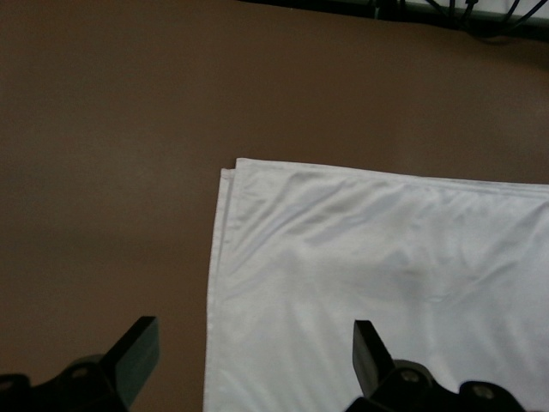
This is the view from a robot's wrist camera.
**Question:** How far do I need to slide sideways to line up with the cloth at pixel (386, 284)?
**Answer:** right: 14.8 centimetres

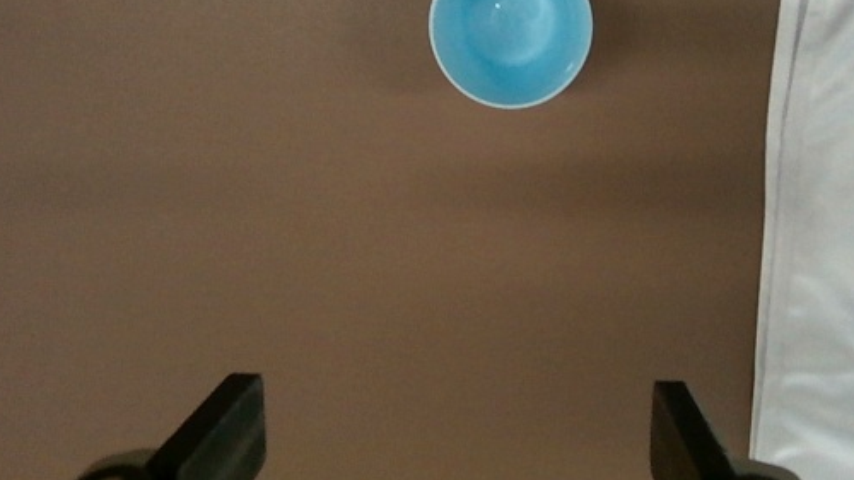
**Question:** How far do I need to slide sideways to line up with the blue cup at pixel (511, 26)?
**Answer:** right: 1.6 centimetres

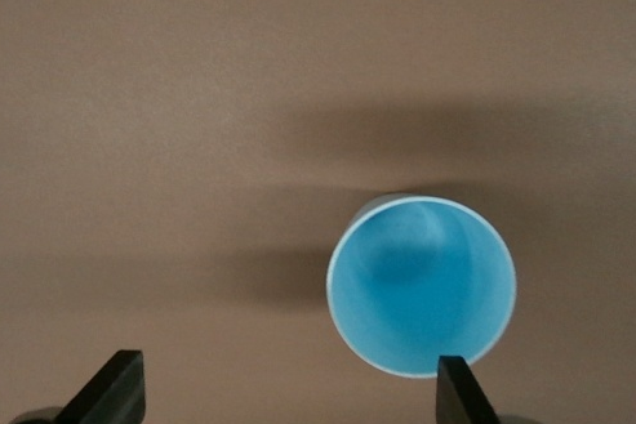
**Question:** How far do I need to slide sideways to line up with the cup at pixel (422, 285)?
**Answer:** right: 6.6 centimetres

